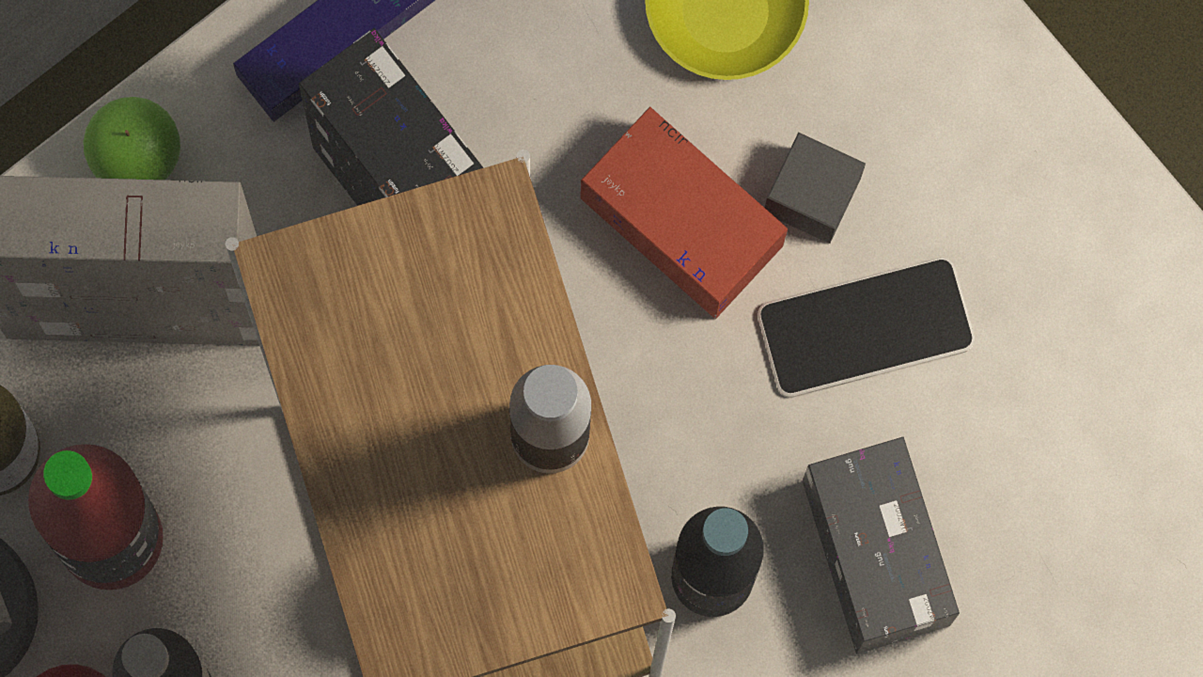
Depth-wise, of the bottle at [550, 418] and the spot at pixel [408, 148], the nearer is the bottle at [550, 418].
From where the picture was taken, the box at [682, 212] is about 3.2m away.
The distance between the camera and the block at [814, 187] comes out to 3.2m.
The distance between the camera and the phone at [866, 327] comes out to 3.2m.
